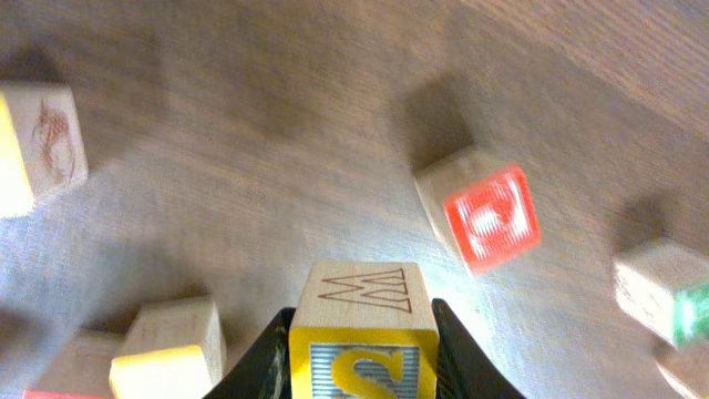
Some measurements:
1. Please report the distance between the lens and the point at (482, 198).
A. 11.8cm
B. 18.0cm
A. 11.8cm
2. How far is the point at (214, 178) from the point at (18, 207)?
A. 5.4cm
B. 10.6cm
A. 5.4cm
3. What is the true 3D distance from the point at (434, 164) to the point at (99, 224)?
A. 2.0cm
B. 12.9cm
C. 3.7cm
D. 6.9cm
B. 12.9cm
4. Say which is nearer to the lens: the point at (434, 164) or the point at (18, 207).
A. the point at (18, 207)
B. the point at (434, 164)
A. the point at (18, 207)
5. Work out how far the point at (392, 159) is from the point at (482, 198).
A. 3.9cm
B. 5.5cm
A. 3.9cm
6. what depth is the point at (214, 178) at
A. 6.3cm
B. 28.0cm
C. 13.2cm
C. 13.2cm
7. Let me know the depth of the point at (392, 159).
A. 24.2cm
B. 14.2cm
B. 14.2cm
